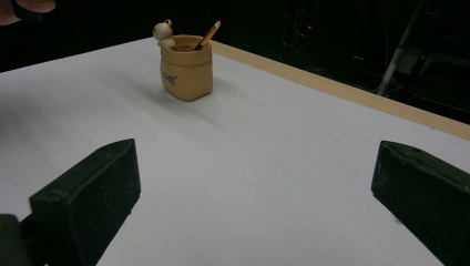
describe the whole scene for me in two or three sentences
a white tabletop with a light wood-coloured edge fills most of the view, with dark gripper fingers poking in at the left and right. near the far edge there's a small tan pot with a little figure on its rim and a stick-like item inside. the background behind the table is very dark.
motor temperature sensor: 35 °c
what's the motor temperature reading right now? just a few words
35 °c
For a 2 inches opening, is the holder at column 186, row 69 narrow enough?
nope
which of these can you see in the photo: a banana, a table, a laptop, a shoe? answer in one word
table
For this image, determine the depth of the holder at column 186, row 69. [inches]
13.1 inches
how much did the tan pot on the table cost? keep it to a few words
can't tell from a photo
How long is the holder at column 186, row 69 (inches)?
4.2 inches
